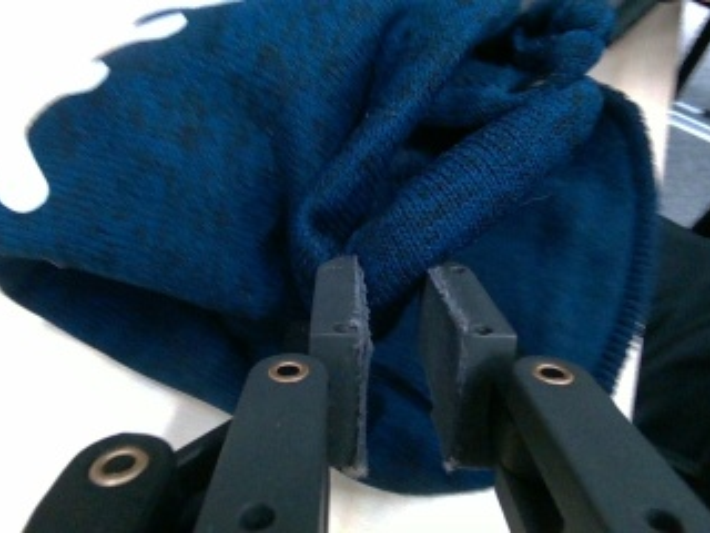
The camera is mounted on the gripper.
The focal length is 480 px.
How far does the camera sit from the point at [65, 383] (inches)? The depth is 5.5 inches.
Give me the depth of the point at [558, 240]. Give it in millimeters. It's roughly 160 millimeters from the lens.
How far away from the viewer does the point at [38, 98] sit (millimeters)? Looks like 179 millimeters.
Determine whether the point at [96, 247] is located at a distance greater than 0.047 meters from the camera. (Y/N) Y
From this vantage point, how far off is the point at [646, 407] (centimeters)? I'd estimate 26.3 centimeters.
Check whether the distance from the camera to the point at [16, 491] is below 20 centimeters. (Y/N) Y
